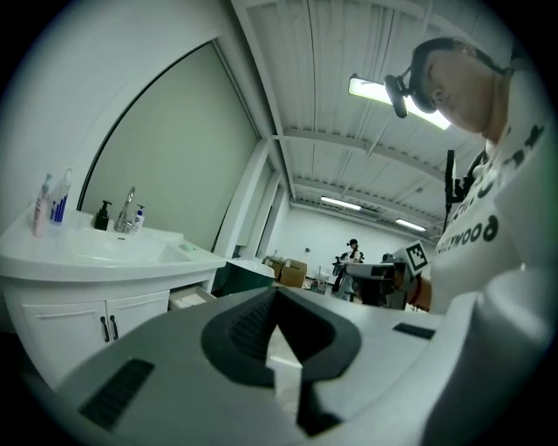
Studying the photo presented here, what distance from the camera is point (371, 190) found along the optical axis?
2.759m

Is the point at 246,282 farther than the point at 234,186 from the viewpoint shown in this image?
No

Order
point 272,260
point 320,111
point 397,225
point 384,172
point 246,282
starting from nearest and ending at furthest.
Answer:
point 246,282 → point 320,111 → point 384,172 → point 272,260 → point 397,225

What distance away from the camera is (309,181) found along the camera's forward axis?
3.314 m

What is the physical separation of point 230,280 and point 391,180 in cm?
333.0

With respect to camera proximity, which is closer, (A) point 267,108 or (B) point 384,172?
(A) point 267,108

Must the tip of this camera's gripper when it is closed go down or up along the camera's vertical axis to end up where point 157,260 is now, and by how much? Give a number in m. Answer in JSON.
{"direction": "down", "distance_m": 0.172}

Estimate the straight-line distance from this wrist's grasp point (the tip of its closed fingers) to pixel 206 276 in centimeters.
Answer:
78.1

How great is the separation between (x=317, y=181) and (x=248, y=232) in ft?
7.222

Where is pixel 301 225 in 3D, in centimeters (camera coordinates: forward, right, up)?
(428.9, 80.1, -11.2)

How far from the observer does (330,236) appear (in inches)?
159.39

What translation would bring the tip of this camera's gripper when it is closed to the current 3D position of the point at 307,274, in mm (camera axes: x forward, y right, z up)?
(3835, 954, -1630)

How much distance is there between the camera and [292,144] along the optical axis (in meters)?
2.254

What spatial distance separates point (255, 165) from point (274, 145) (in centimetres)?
63.8

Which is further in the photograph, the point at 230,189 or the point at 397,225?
the point at 397,225

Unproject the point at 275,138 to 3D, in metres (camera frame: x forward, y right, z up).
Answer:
(2.002, -0.030, 1.397)

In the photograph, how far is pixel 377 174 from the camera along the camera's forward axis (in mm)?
2199

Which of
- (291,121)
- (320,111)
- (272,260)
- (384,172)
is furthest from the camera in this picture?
(272,260)

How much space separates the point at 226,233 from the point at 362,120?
7.922 ft

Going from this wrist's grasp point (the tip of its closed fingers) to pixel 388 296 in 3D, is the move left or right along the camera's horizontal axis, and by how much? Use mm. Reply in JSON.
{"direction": "right", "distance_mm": 244}

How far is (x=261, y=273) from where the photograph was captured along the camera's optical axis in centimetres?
183.7

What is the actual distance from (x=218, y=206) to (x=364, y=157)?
2.491 metres

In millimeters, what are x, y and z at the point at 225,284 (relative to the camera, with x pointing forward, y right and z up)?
(1281, -550, -672)

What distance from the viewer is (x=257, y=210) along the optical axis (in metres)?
2.674

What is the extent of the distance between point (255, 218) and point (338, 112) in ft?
7.475

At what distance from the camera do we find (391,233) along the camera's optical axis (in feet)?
12.405

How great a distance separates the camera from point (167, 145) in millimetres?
755
